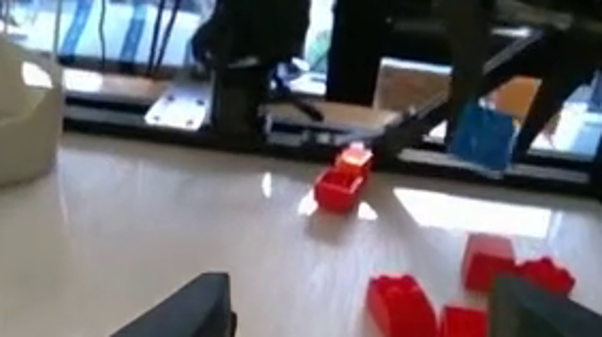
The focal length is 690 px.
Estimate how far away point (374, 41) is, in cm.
96.3
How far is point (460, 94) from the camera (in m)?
0.366
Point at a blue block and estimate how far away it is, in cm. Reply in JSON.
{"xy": [479, 146], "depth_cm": 35.9}
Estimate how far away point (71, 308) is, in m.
0.429
